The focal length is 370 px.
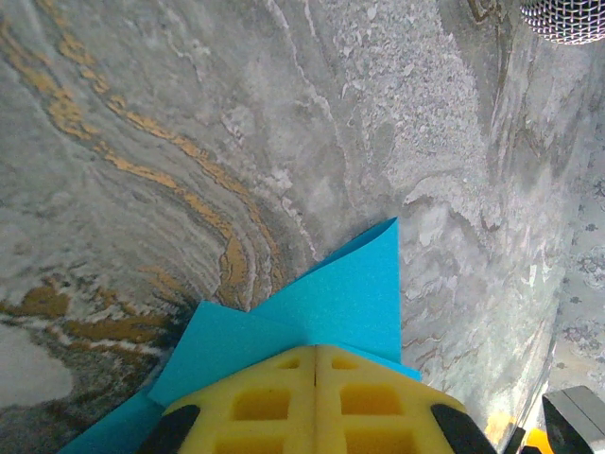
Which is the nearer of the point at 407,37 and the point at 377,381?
the point at 377,381

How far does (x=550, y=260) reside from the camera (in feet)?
1.245

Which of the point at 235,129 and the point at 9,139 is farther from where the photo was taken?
the point at 235,129

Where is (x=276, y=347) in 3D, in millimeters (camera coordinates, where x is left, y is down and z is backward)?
(7, 27, -82)

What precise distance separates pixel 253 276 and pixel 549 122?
270 millimetres

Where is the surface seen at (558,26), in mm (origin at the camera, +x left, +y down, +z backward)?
(-101, -80, -147)

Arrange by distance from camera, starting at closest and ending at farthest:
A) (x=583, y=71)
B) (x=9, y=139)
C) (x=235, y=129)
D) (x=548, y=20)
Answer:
(x=9, y=139) → (x=235, y=129) → (x=548, y=20) → (x=583, y=71)

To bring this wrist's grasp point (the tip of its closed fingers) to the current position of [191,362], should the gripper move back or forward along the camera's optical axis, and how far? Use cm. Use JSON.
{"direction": "back", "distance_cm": 2.5}

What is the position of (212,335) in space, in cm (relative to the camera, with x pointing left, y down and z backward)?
(1.8, 2.0, -7.0)

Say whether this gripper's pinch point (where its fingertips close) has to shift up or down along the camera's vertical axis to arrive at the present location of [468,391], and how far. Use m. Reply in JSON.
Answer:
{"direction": "down", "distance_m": 0.067}

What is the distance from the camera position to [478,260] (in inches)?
7.59

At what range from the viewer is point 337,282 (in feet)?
0.315

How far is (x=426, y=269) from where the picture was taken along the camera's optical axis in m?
0.144

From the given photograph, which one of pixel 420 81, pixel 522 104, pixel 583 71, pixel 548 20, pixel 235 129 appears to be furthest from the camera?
pixel 583 71

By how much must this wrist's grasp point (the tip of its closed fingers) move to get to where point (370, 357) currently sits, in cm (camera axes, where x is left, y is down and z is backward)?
(-1.7, 0.2, -1.4)

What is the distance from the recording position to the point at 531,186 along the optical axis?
253 mm

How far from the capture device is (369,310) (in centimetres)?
10.6

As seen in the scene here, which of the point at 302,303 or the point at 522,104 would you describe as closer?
the point at 302,303

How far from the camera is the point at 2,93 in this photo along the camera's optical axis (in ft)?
0.140

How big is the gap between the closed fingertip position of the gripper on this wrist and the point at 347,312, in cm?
1.7

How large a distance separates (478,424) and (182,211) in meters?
0.297

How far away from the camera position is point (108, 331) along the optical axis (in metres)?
0.057

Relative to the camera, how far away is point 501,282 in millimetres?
239

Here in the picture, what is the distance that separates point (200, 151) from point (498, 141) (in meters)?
0.166

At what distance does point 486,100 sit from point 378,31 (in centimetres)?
8.7

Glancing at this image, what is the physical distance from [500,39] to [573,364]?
2.053 feet

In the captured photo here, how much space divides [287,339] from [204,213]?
1.42 inches
